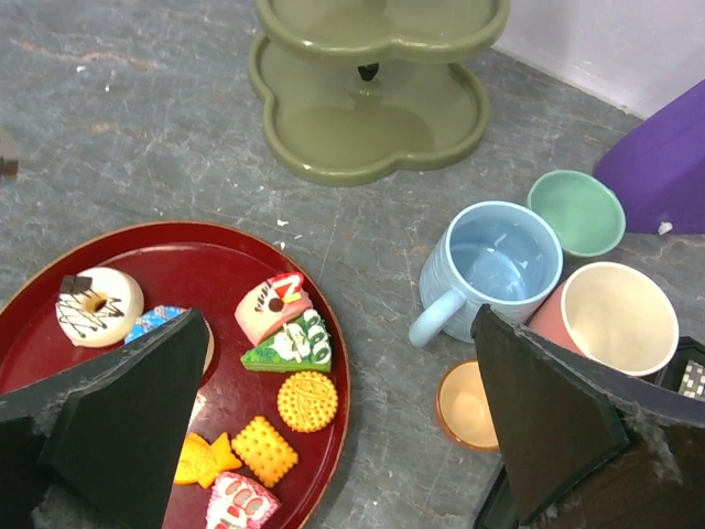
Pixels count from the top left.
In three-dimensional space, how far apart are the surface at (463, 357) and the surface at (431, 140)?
Approx. 9.1in.

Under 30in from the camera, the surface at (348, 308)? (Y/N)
Y.

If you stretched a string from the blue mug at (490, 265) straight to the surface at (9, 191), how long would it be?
Approx. 18.7in.

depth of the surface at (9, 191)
Approx. 18.2in.

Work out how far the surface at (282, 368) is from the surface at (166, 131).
Approx. 11.6in.

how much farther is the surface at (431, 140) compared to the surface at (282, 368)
Approx. 4.7in.

